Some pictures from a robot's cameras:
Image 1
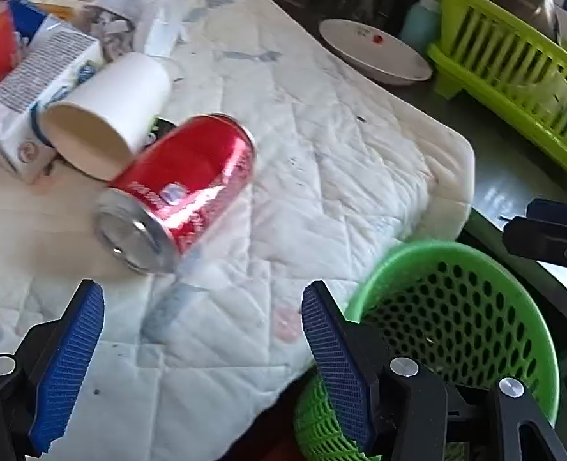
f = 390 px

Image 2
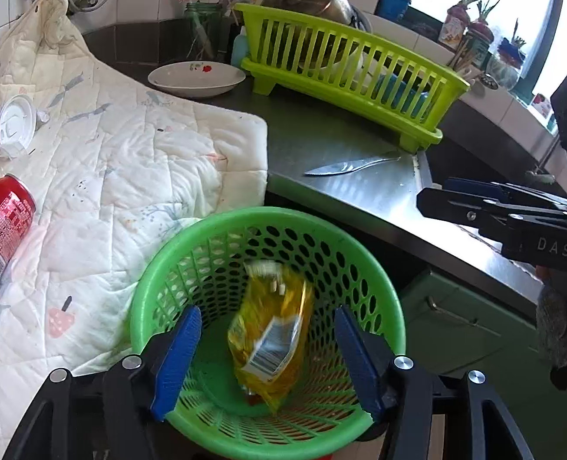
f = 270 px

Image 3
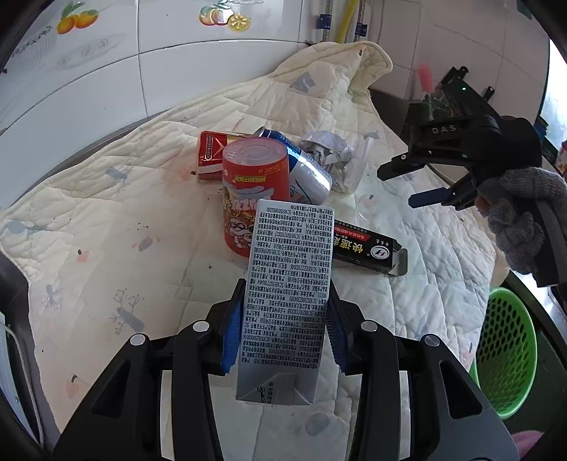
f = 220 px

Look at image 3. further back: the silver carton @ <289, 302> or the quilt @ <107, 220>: the quilt
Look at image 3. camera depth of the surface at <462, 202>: 19.9 centimetres
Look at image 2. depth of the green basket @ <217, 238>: 30.4 centimetres
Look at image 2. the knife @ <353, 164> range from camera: 36.8 centimetres
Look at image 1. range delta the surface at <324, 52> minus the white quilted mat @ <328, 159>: 12.8 centimetres
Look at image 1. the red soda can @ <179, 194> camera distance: 21.5 centimetres
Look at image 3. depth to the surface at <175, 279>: 20.9 centimetres
